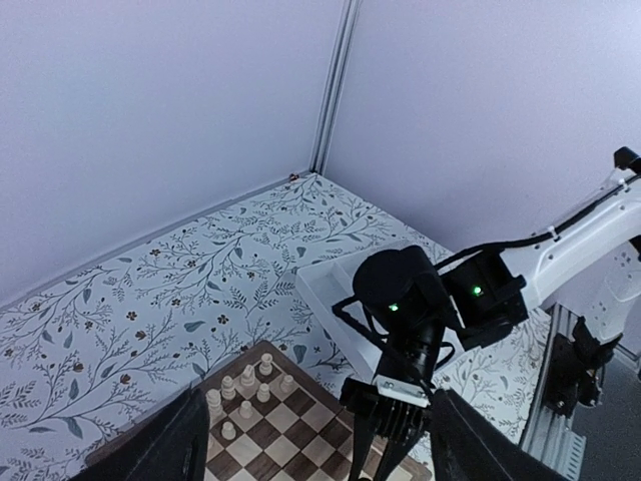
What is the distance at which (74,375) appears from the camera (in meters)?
0.352

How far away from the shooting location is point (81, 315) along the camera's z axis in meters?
0.427

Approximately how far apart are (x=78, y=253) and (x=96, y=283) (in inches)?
2.89

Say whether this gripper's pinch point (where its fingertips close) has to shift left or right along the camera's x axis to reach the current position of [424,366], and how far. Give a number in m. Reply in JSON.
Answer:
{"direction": "right", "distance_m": 0.097}

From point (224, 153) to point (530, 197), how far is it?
0.652m

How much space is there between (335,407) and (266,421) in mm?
86

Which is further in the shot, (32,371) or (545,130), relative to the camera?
(545,130)

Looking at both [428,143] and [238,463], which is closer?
[238,463]

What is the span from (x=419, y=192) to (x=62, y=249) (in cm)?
76.6

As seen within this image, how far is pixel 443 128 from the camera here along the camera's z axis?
70.1 cm

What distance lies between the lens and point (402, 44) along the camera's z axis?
677mm

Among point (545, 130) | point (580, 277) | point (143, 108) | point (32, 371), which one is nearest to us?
point (32, 371)

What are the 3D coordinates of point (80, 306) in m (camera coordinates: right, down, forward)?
(-0.371, 0.109, 0.439)

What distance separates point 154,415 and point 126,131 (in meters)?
0.421

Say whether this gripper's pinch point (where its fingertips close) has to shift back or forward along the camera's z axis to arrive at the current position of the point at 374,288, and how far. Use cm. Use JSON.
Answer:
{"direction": "forward", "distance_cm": 19.2}

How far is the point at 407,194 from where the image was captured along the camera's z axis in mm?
827

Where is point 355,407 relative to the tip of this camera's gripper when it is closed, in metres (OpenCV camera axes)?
(0.032, 0.098, 0.180)

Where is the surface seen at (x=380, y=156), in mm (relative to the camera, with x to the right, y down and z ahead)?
(157, -200, 837)

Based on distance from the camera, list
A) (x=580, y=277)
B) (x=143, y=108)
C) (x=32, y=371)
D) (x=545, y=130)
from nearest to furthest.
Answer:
1. (x=32, y=371)
2. (x=143, y=108)
3. (x=545, y=130)
4. (x=580, y=277)

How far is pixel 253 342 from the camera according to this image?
469mm

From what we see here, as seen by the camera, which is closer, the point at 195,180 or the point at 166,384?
the point at 166,384

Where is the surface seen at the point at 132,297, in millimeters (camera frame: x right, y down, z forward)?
(-293, 96, 481)

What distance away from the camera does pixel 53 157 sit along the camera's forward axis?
38.9 cm

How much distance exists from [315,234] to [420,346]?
42.6cm

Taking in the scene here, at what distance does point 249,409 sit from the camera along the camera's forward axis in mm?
353

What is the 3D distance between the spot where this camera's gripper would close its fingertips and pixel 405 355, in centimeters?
22.2

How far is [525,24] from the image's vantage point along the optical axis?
1.617 ft
